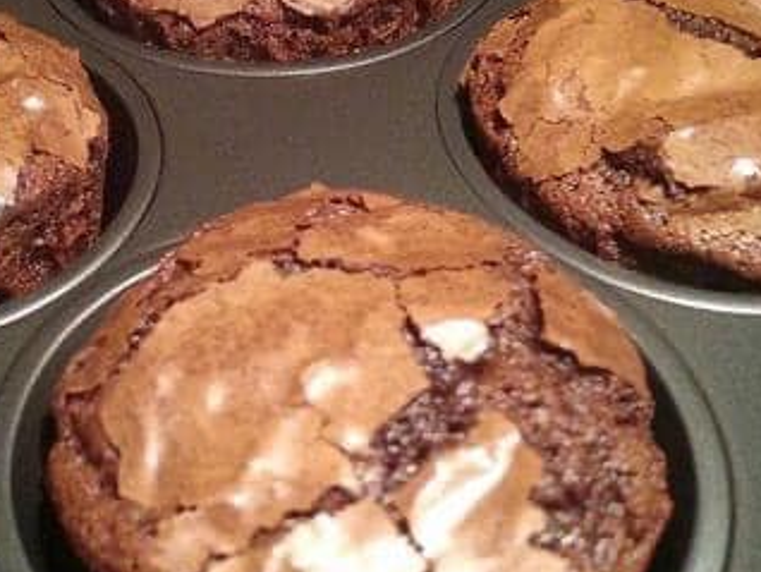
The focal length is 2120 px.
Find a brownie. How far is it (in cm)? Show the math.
Location: (360, 470)
Endpoints: (53, 403), (661, 527)
Size in pixels = √((661 − 53)² + (527 − 403)²) = 621 px
True size ≈ 6.0 cm
Distance from the camera = focal length × true size ÷ size in pixels = 2120 × 6.0 ÷ 621 = 20.5 cm
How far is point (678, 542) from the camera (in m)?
0.215
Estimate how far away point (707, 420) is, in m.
0.223
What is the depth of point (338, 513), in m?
0.201
